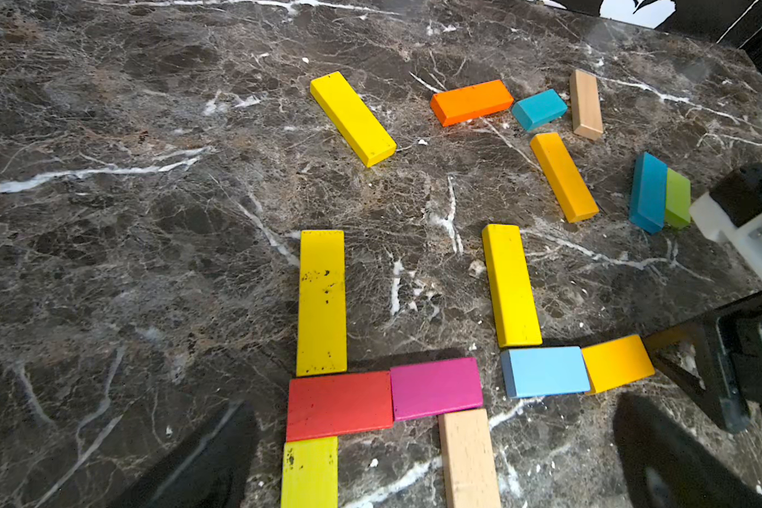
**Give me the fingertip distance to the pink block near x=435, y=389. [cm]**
about 15.3cm

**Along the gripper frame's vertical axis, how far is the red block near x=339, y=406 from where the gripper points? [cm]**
down: 10.9cm

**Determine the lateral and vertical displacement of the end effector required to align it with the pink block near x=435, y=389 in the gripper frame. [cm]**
right: 0.4cm and down: 11.7cm

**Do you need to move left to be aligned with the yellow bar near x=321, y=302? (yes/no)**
yes

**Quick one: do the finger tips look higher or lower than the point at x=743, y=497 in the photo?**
higher

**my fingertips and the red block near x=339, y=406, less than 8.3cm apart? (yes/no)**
no

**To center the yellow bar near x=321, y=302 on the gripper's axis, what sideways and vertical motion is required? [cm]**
left: 7.0cm and down: 7.5cm

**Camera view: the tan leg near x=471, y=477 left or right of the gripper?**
right

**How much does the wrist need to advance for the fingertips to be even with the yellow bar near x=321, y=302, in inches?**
about 5.0in

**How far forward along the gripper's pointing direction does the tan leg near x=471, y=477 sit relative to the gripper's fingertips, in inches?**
about 2.5in

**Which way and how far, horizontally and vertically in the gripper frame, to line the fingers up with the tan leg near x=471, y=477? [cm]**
right: 2.5cm and down: 14.6cm

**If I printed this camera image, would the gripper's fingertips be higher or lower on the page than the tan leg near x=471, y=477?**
higher

